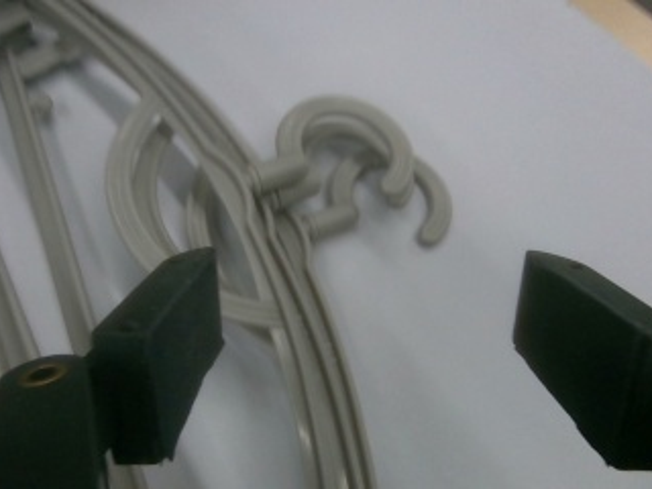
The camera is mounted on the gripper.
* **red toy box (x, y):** can't see any red toy box
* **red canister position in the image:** no red canister visible
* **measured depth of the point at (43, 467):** 49 mm
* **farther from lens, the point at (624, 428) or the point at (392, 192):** the point at (392, 192)
